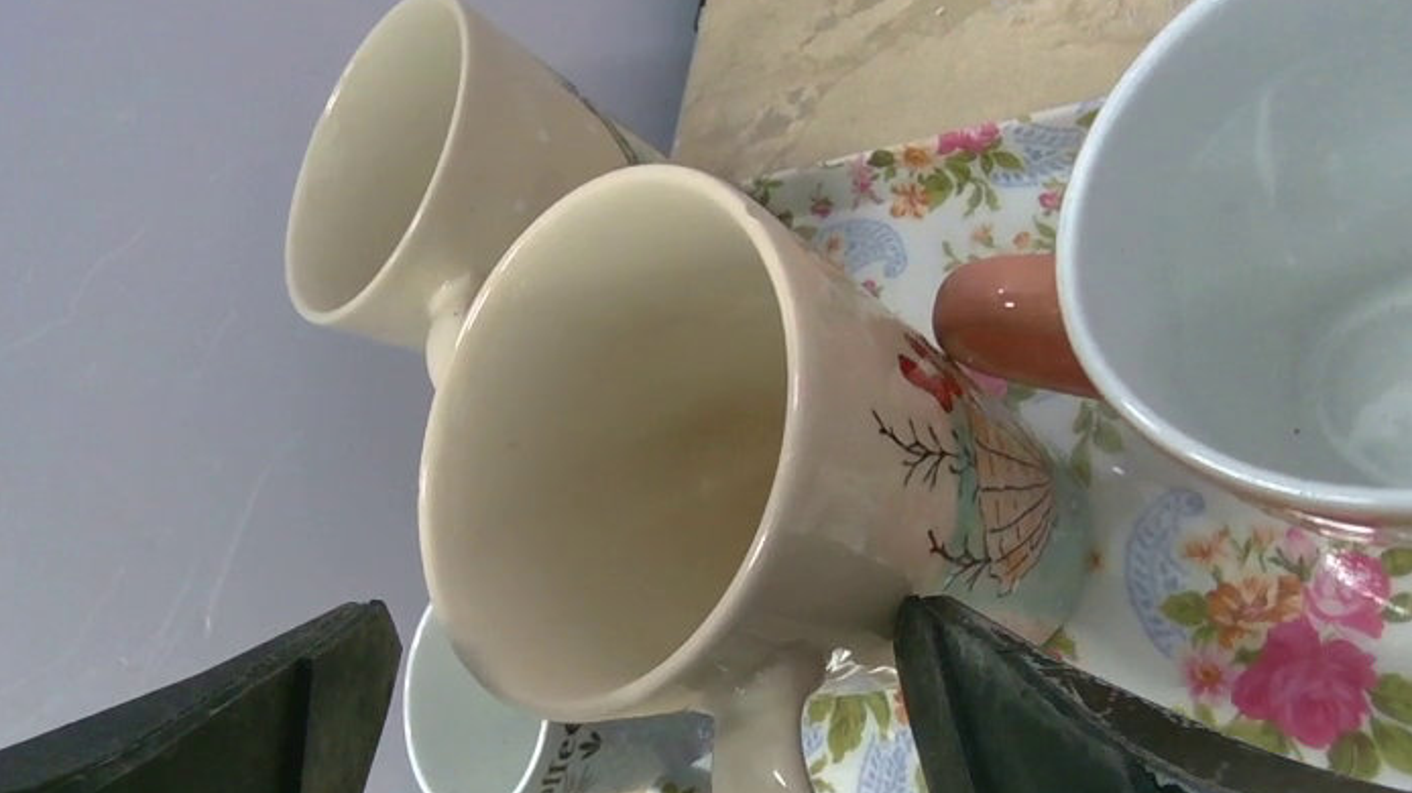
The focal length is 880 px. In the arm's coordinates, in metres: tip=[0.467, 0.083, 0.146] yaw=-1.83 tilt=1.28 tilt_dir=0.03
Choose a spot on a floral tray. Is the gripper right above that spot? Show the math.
Floral tray: pixel (1349, 653)
Where the gripper would land: (977, 674)
Offset right in the image ≈ 0.082 m
Offset up in the image ≈ -0.001 m
Image right, in the arm's axes = (cos(yaw), sin(yaw)) = (cos(-1.83), sin(-1.83)) = (-0.256, -0.967)
Image up, in the arm's axes = (-sin(yaw), cos(yaw)) = (0.967, -0.256)
Move = offset right × image right + offset up × image up = 0.082 × (-0.256, -0.967) + (-0.001) × (0.967, -0.256) = (-0.022, -0.079) m
Goal = tip + move = (0.467, 0.083) + (-0.022, -0.079) = (0.445, 0.004) m
Distance to move = √((-0.022)² + (-0.079)²) = 0.082 m
Lined up (within 0.02 m)? 0.082 ≥ 0.02, so no
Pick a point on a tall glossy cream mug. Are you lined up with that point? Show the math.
Tall glossy cream mug: pixel (456, 139)
Where the gripper would land: (977, 674)
Offset right in the image ≈ -0.044 m
Offset up in the image ≈ 0.110 m
Image right, in the arm's axes = (cos(yaw), sin(yaw)) = (cos(-1.83), sin(-1.83)) = (-0.256, -0.967)
Image up, in the arm's axes = (-sin(yaw), cos(yaw)) = (0.967, -0.256)
Move = offset right × image right + offset up × image up = -0.044 × (-0.256, -0.967) + 0.110 × (0.967, -0.256) = (0.118, 0.014) m
Goal = tip + move = (0.467, 0.083) + (0.118, 0.014) = (0.585, 0.097) m
Distance to move = √(0.118² + 0.014²) = 0.119 m
Lined up (within 0.02 m)? 0.119 ≥ 0.02, so no
